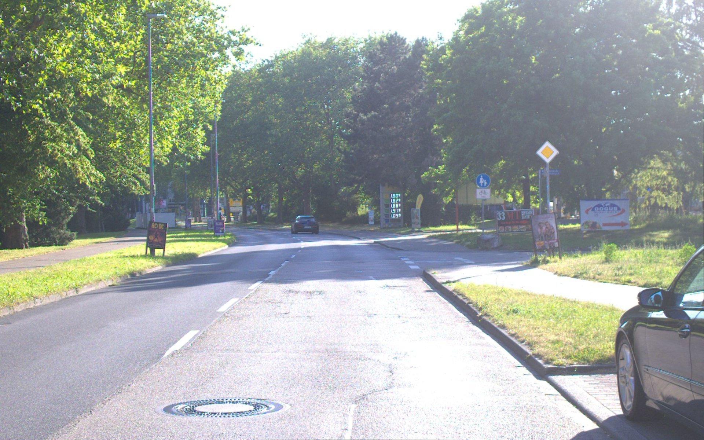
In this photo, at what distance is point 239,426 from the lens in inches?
361

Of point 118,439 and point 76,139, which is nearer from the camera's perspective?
point 118,439

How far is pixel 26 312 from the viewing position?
2163 centimetres

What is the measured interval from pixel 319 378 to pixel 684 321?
4673 millimetres

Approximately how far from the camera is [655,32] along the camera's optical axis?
54160 mm

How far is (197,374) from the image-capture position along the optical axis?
1208 cm

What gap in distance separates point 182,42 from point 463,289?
37142 millimetres

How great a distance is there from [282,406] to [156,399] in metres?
1.12

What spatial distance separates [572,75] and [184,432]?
5234cm

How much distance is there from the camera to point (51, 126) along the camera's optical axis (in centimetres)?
4460

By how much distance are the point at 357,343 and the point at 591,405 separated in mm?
5104

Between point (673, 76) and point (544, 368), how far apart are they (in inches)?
1730

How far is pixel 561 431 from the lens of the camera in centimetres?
906

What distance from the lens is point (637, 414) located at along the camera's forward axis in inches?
352

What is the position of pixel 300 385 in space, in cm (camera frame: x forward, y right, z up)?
(1113, -44, -150)

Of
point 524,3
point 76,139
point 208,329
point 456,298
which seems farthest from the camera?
point 524,3

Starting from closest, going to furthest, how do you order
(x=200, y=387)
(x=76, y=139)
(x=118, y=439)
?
(x=118, y=439) < (x=200, y=387) < (x=76, y=139)

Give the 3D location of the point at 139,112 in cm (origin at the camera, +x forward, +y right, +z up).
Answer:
(5485, -917, 445)

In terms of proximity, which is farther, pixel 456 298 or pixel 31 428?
pixel 456 298

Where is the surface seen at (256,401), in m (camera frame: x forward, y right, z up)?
(10.27, -0.76, -1.51)

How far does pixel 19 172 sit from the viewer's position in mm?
48826

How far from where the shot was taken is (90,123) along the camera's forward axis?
49.3 meters

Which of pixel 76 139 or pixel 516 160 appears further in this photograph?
pixel 516 160
